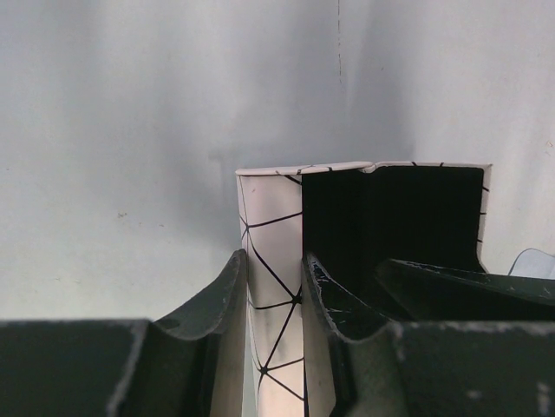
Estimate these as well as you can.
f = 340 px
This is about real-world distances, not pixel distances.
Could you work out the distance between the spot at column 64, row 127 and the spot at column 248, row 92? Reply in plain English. I'd say 7.3 centimeters.
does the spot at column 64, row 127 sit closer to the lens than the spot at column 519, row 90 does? Yes.
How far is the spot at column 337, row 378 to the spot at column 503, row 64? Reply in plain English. The distance is about 18.5 centimeters.
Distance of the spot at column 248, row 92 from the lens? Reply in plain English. That's 14.3 centimeters.
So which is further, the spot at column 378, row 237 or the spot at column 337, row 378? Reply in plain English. The spot at column 378, row 237 is farther.
